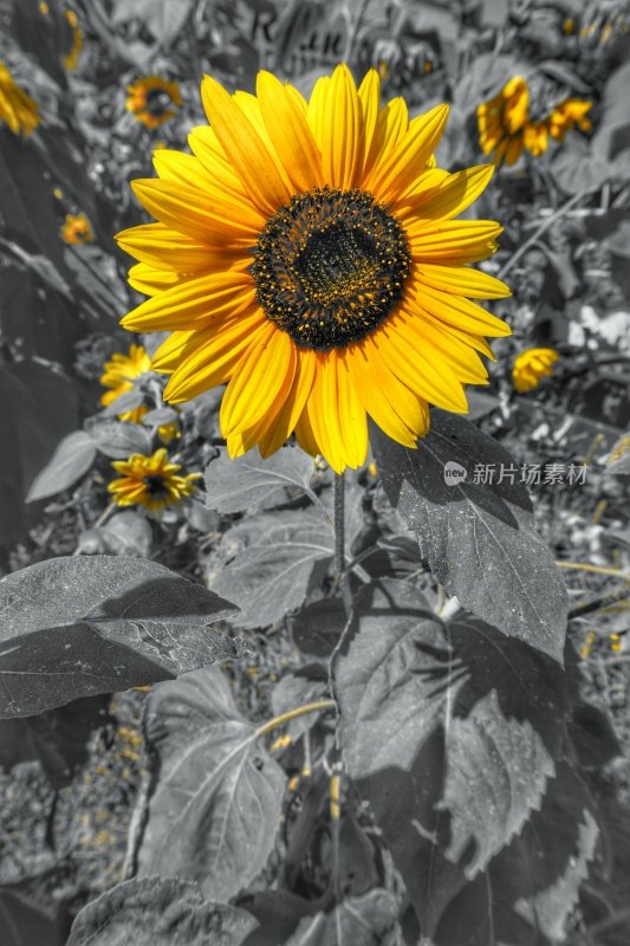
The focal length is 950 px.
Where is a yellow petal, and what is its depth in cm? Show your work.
Pixel: (244, 149)
Edge pixels: (205, 77), (278, 208)
Span in pixels = √((278 - 205)² + (208 - 77)²) = 150 px
Actual span ≈ 5.1 cm
Depth = focal length × actual span / span in pixels = 950 × 5.1 / 150 = 32.3 cm
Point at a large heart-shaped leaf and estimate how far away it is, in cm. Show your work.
Pixel: (455, 702)
Edge pixels: (358, 596), (528, 814)
Span in pixels = √((528 - 358)² + (814 - 596)²) = 276 px
Actual span ≈ 11.4 cm
Depth = focal length × actual span / span in pixels = 950 × 11.4 / 276 = 39.2 cm
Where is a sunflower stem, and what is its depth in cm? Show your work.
Pixel: (341, 543)
Edge pixels: (337, 473), (348, 616)
Span in pixels = √((348 - 337)² + (616 - 473)²) = 143 px
Actual span ≈ 6.0 cm
Depth = focal length × actual span / span in pixels = 950 × 6.0 / 143 = 39.9 cm
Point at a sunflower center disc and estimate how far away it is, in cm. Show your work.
Pixel: (330, 267)
Edge pixels: (291, 337), (370, 195)
Span in pixels = √((370 - 291)² + (337 - 195)²) = 162 px
Actual span ≈ 6.0 cm
Depth = focal length × actual span / span in pixels = 950 × 6.0 / 162 = 35.2 cm
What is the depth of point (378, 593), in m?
0.409
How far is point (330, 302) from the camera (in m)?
0.354
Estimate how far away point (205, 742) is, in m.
0.507
